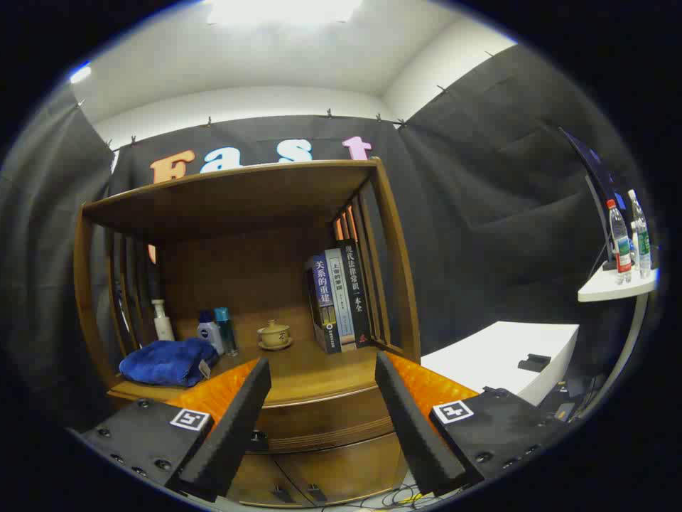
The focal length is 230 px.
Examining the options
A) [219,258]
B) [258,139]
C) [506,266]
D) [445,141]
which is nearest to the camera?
[219,258]

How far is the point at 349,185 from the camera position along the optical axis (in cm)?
43.9

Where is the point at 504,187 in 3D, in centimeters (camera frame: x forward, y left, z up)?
(94.4, -86.8, 41.7)

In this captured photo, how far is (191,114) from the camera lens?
1.068 m

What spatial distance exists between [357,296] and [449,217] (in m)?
1.011

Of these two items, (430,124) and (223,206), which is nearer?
(223,206)

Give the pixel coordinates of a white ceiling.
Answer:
(256, 65)

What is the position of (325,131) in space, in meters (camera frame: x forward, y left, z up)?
(1.244, 0.073, 0.885)

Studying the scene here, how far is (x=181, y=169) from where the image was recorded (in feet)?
3.124

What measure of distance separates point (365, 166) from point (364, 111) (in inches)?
63.19

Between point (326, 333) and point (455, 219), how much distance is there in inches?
43.63

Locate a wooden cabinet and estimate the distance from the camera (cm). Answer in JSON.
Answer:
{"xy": [256, 299], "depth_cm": 62.9}

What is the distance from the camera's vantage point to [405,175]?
1313 mm

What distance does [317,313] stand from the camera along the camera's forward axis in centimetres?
54.4

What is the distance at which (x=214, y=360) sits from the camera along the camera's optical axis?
0.415 m

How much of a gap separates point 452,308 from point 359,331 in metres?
0.895

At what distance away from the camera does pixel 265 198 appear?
1.425ft

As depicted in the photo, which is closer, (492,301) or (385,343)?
(385,343)

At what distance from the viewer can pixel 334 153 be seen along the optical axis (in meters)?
1.227
